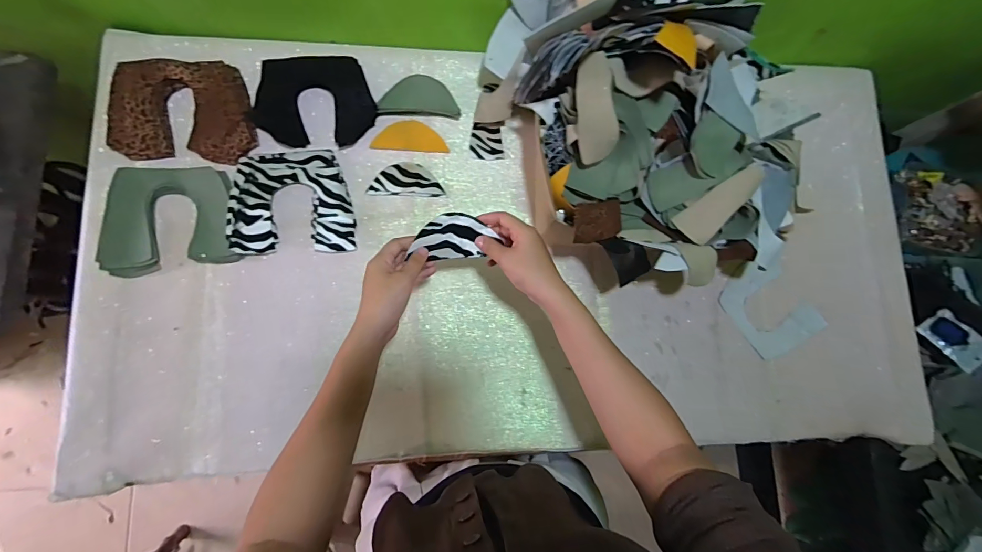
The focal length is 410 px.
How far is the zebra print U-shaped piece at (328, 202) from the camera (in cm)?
56.4
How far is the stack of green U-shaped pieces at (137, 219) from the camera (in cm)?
54.0
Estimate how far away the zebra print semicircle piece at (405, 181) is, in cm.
60.1
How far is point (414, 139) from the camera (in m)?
0.610
